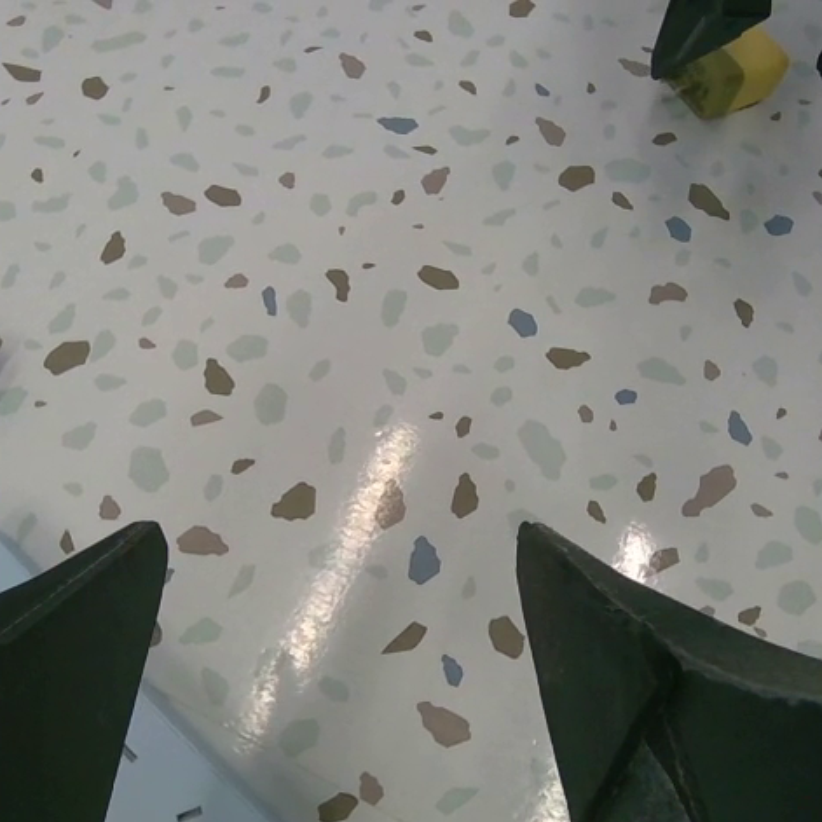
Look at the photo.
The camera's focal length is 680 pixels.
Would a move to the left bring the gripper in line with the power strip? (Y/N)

Y.

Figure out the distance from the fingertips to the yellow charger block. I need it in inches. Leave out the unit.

13.6

